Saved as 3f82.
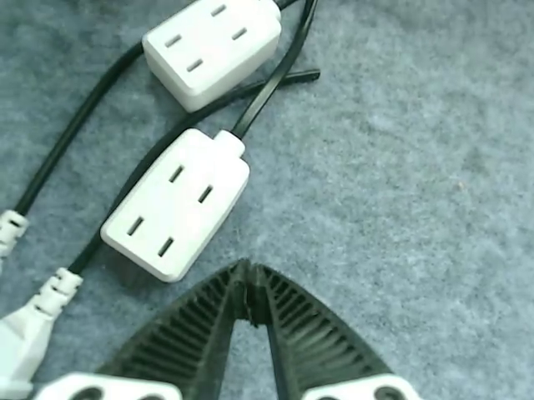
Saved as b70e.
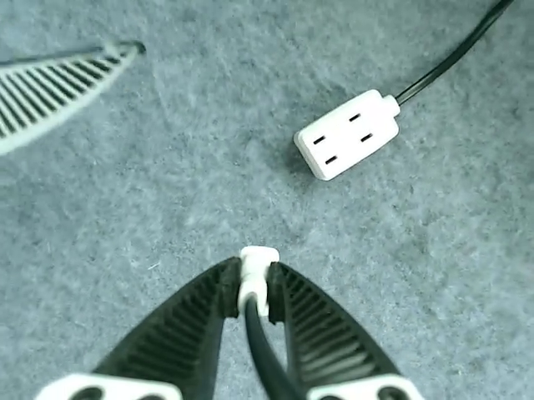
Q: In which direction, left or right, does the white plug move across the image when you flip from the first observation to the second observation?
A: right
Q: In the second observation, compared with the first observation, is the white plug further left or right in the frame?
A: right
